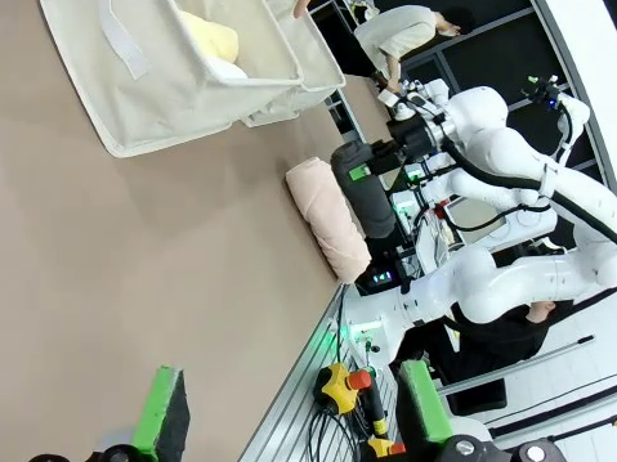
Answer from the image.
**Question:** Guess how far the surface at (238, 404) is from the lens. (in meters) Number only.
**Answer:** 0.449

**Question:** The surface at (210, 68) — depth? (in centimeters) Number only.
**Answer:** 37.1

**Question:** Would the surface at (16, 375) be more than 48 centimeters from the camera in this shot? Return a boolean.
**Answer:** False

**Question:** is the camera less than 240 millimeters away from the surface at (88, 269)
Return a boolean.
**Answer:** False

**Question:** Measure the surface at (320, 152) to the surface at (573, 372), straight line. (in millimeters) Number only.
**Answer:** 3318

